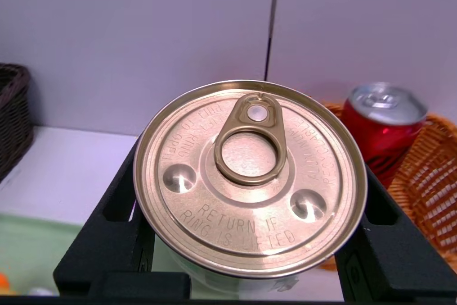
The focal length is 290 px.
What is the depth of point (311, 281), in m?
0.28
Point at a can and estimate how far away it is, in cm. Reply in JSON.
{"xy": [384, 111], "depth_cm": 21.0}
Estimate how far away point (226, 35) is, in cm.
31.2
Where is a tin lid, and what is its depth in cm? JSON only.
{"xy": [251, 170], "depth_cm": 8.6}
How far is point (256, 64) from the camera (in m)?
0.33
